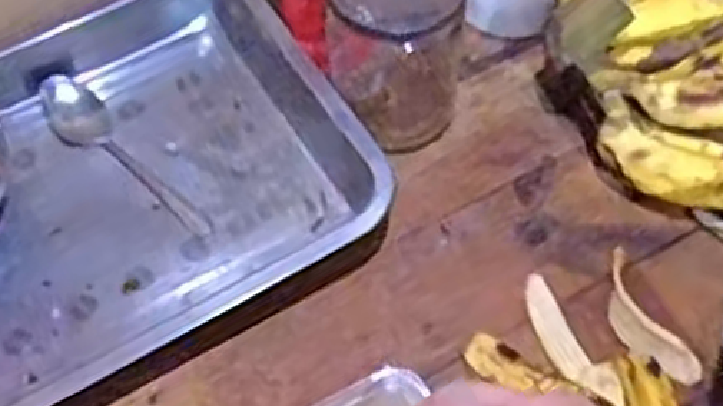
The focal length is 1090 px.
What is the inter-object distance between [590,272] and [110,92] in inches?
13.41

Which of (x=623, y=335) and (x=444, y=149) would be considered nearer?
(x=623, y=335)

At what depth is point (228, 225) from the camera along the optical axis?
683 millimetres

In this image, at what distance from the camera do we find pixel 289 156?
705mm

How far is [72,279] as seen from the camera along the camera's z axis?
666mm

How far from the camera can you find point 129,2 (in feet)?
2.47

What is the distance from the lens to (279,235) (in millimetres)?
677

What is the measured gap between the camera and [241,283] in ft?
2.17

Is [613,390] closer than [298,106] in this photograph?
Yes

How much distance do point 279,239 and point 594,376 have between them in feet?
0.67

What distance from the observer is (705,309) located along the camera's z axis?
65.1cm

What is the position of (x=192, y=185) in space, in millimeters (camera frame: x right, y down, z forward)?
(-109, -11, 698)

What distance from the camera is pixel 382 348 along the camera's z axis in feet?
2.12

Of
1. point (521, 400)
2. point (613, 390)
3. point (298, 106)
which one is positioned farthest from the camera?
point (298, 106)

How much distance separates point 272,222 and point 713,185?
269 mm

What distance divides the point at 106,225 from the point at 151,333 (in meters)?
0.08

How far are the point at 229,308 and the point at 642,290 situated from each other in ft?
0.80

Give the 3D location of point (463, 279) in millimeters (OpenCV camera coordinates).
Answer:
(62, 47, 671)

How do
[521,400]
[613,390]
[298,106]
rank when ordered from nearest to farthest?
[521,400]
[613,390]
[298,106]

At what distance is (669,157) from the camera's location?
2.214ft

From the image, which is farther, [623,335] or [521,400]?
[623,335]

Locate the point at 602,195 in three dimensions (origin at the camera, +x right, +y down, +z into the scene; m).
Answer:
(0.152, -0.005, 0.697)

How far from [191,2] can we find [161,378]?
27.1cm
